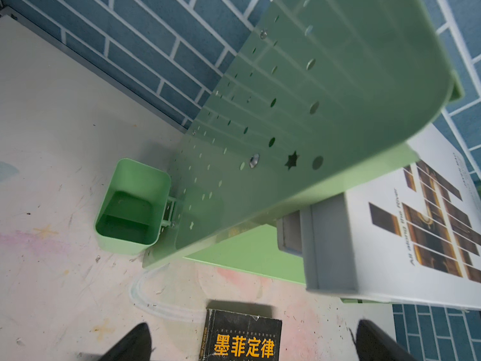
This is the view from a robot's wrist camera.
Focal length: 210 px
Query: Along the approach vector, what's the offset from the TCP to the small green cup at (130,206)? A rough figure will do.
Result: 22 centimetres.
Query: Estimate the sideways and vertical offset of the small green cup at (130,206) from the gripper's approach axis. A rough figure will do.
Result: Left by 18 centimetres and down by 5 centimetres.
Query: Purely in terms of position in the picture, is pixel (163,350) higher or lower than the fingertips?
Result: Lower.
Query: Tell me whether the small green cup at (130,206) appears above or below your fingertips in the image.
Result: Above.
